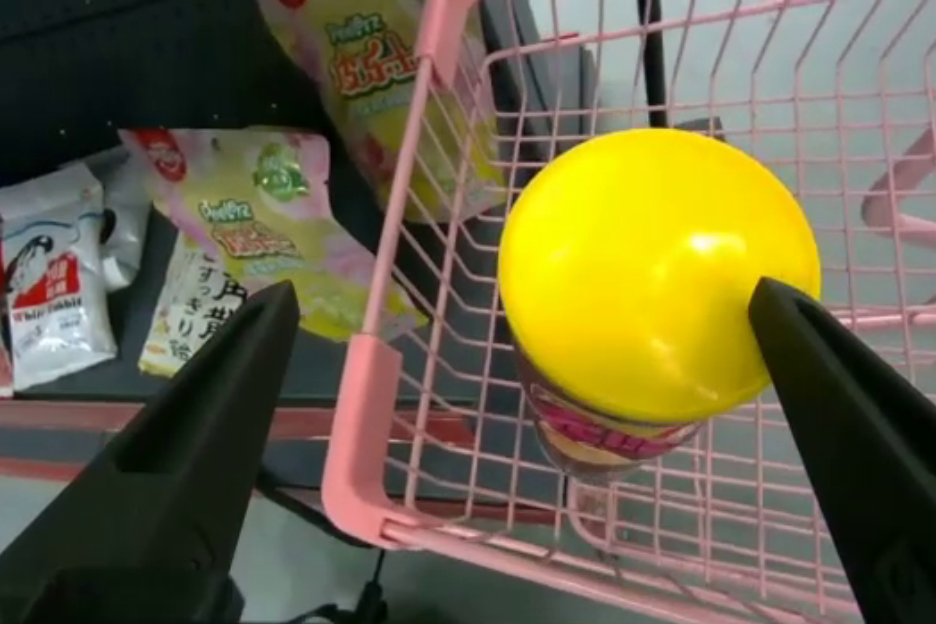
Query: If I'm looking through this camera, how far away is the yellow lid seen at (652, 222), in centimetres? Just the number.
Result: 11.8
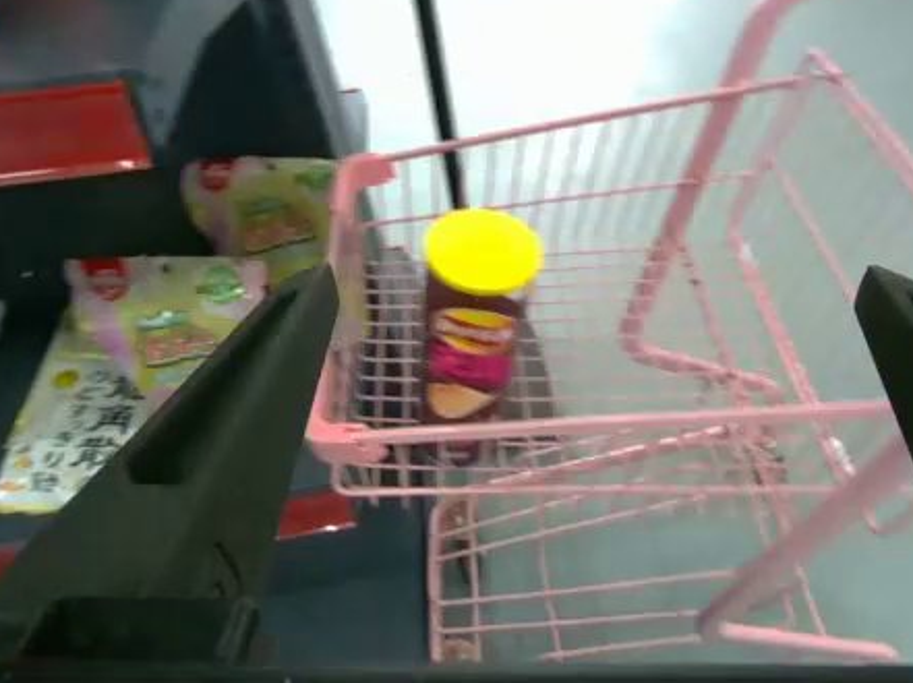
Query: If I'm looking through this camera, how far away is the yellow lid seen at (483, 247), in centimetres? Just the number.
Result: 40.3
